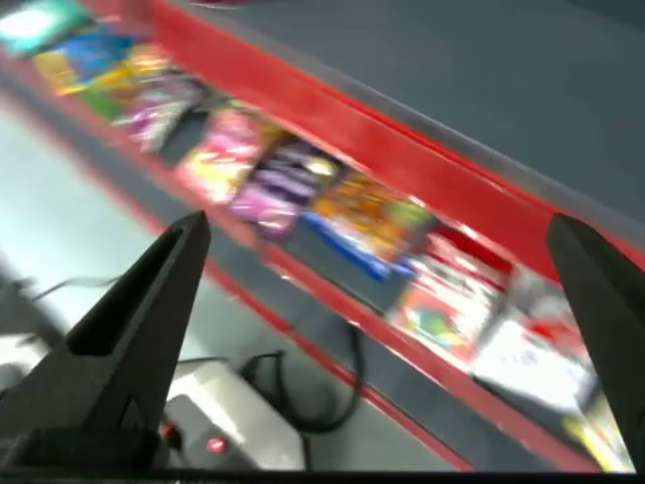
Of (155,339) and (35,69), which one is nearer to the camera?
(155,339)

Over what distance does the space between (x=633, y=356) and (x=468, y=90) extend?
203 millimetres

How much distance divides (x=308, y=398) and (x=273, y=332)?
0.619 ft

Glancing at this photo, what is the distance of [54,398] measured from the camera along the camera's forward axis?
71mm

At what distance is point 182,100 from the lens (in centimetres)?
81.2

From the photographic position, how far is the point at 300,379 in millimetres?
1088

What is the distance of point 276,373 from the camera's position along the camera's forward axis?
1.064m

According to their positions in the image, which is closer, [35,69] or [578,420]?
[578,420]

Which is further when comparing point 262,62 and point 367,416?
point 367,416

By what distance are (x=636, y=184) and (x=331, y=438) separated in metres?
0.968

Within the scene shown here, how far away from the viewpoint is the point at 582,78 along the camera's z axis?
248mm

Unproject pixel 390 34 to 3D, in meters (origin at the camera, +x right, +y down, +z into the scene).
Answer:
(0.043, -0.132, 0.278)

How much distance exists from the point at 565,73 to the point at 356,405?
0.885 meters

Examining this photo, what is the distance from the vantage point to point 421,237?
0.631 meters

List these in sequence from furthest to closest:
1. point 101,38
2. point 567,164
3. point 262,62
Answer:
1. point 101,38
2. point 262,62
3. point 567,164

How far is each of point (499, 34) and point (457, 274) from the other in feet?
1.220

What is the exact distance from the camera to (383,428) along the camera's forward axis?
1026mm

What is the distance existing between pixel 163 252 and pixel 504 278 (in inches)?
21.71

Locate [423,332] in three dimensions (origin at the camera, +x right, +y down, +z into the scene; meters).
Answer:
(0.138, 0.124, 0.595)

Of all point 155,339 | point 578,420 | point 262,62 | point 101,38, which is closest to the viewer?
point 155,339

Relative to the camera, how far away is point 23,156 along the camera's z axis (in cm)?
150.5

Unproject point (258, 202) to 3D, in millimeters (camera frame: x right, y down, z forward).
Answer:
(-101, -62, 708)

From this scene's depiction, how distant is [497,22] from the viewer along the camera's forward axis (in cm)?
27.6
